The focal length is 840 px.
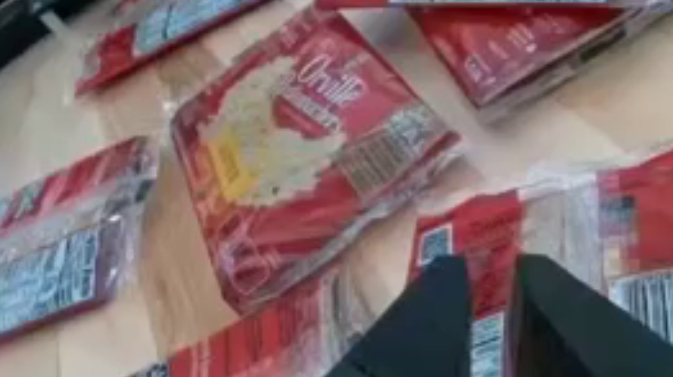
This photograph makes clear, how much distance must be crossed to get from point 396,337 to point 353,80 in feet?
0.90

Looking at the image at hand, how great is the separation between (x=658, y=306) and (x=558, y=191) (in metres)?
0.06

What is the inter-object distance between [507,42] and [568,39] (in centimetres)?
2.6

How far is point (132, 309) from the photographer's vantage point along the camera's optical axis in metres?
0.34

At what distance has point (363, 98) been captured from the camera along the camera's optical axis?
33.6cm

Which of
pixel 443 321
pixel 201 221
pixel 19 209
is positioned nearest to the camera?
pixel 443 321

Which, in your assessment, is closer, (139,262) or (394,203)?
(394,203)

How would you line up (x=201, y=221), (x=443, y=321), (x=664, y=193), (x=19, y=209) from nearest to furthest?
(x=443, y=321) → (x=664, y=193) → (x=201, y=221) → (x=19, y=209)

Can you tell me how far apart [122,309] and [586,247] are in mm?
195

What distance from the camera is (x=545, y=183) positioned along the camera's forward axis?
25.5 cm

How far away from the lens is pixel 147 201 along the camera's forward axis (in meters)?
0.38

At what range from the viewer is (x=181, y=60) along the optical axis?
1.608ft

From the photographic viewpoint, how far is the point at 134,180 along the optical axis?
38.8cm

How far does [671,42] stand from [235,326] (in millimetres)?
179

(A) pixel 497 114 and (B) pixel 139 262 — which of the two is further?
(B) pixel 139 262

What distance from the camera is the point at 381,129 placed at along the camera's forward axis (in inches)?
12.44

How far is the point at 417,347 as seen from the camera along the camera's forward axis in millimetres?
77

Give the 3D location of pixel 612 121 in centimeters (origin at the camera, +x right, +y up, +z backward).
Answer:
(9.0, 2.2, -26.2)

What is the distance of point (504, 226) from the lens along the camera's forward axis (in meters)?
0.25

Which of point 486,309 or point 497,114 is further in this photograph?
point 497,114

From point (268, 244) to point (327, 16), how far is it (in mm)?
138

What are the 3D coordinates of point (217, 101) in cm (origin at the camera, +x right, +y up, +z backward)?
(-5.7, 4.3, -41.1)

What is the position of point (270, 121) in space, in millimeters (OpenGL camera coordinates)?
(-27, 29, -367)
